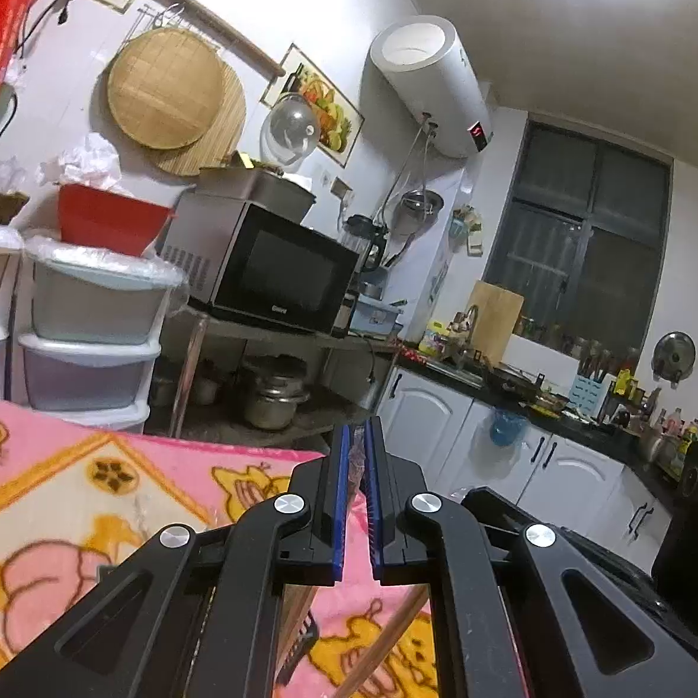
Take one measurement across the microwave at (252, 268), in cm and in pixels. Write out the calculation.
Real size ≈ 26.3 cm
Opposite edges: (231, 314), (277, 216)
Size in the image = sqrt((277 - 231)^2 + (314 - 216)^2) = 108 px
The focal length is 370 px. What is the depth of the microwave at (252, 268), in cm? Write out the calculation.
Depth = focal length * real size / size in the image = 370 * 26.3 / 108 = 90.1 cm
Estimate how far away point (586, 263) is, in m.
1.987
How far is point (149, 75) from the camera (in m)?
0.660
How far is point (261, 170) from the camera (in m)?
0.803
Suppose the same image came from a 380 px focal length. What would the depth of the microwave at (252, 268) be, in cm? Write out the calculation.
Depth = focal length * real size / size in the image = 380 * 26.3 / 108 = 92.5 cm
